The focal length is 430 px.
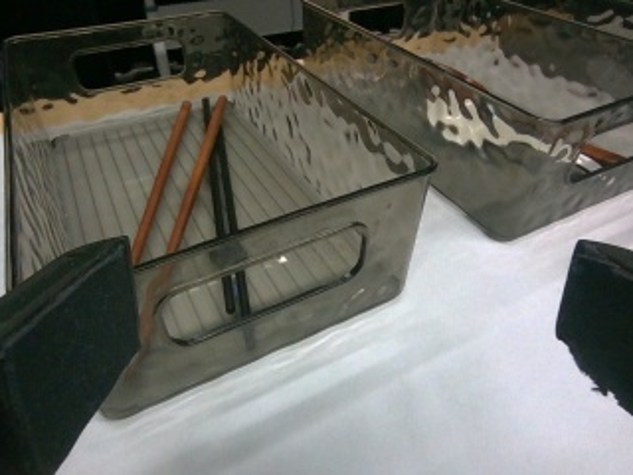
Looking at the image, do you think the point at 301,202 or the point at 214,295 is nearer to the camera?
the point at 214,295

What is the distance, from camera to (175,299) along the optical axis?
21.4 cm

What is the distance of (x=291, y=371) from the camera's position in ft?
0.62

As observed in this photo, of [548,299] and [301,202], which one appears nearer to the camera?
[548,299]

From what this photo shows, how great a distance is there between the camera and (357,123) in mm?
216

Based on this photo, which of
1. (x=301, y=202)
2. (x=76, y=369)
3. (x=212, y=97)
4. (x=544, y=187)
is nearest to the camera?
(x=76, y=369)

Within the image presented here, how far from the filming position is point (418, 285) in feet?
0.74

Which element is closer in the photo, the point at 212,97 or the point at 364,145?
the point at 364,145

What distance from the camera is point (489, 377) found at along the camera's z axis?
0.19m

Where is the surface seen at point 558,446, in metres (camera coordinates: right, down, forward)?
(0.093, 0.081, 0.167)

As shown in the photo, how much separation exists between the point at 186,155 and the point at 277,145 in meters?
0.07

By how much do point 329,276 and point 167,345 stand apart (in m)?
0.10

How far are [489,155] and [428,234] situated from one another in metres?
0.06

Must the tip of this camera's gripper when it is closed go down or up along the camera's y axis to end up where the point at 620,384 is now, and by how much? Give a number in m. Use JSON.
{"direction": "down", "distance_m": 0.017}

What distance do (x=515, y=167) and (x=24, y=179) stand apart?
234mm

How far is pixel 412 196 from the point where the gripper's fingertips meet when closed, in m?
0.07

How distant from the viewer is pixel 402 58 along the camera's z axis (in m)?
0.27

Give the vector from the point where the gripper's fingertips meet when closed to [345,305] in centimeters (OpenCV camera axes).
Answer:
(0.6, 2.4, 8.6)

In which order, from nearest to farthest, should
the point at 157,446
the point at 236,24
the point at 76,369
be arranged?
1. the point at 76,369
2. the point at 157,446
3. the point at 236,24

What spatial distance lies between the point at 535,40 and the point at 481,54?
0.187 feet

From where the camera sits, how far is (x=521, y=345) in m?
0.20

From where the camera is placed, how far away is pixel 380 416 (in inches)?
6.85

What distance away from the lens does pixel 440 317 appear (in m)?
0.21

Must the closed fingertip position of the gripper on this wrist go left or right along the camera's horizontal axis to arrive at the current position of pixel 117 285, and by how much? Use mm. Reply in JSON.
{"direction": "left", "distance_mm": 43}

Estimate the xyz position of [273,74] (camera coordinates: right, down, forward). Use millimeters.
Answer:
(-28, -108, 283)

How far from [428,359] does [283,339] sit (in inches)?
2.58

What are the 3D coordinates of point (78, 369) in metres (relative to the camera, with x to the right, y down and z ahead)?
(-0.037, 0.021, 0.066)
